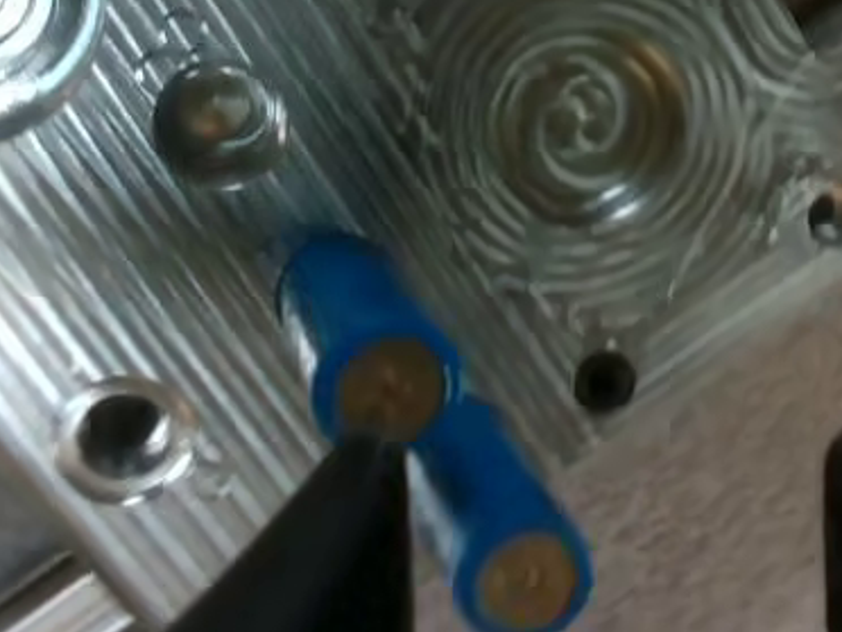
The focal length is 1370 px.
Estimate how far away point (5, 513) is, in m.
0.248
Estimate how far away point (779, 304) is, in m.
0.226
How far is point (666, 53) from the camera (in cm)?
21.2
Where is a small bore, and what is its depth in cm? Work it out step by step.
Pixel: (607, 374)
Endpoints: (604, 352), (604, 413)
Apparent span = 413 - 352 = 61 px
True span: about 1.0 cm
Distance from the camera = focal length * true span / apparent span = 1370 * 1.0 / 61 = 22.5 cm
